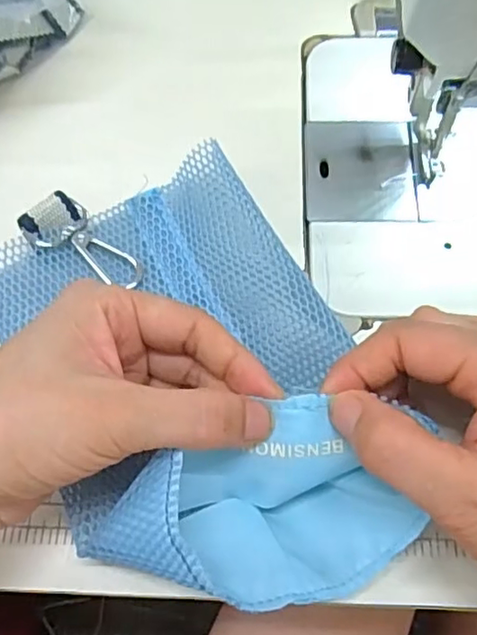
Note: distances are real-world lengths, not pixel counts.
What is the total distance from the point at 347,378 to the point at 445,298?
3.53 inches

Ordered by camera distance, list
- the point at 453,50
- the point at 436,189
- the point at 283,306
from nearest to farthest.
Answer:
the point at 453,50 → the point at 283,306 → the point at 436,189

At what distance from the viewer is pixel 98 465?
0.19m

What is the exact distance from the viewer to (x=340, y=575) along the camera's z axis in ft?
0.73

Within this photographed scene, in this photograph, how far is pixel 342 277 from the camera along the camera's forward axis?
285 millimetres

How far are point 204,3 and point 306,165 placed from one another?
136mm

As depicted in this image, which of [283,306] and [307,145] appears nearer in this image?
[283,306]

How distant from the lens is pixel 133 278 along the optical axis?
0.929ft

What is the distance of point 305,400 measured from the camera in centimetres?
21.9

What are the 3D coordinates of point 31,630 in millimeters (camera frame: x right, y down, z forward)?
(-297, 451, 845)

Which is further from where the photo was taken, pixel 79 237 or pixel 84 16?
pixel 84 16

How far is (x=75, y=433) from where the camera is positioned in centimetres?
18.0

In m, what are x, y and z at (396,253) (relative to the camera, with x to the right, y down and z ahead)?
(0.079, -0.032, 0.290)

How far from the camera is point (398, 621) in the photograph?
365 mm

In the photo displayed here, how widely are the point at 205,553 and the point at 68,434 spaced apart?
0.227 feet

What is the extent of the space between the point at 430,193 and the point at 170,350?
0.17 meters

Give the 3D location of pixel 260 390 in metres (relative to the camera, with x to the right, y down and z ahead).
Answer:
(0.008, 0.027, 0.219)

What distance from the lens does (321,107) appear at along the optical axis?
32.6 centimetres

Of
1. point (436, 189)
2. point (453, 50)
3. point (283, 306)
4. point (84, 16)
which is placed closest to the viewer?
point (453, 50)

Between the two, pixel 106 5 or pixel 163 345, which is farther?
pixel 106 5

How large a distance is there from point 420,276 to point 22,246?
0.19 m

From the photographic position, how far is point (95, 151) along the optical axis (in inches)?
13.36

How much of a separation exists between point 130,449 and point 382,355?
96 mm
